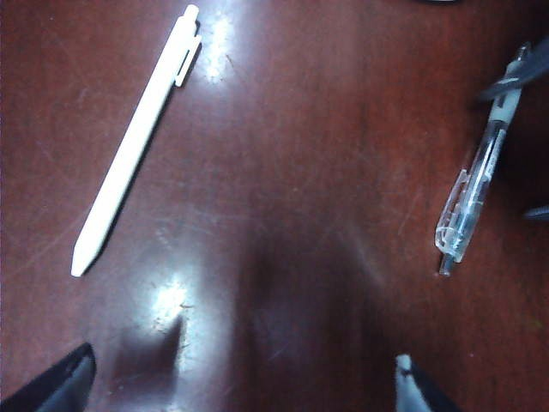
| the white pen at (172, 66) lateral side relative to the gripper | left |
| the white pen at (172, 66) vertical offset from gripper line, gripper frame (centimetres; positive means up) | 4.6 |
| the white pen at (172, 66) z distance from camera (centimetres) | 19.6 |
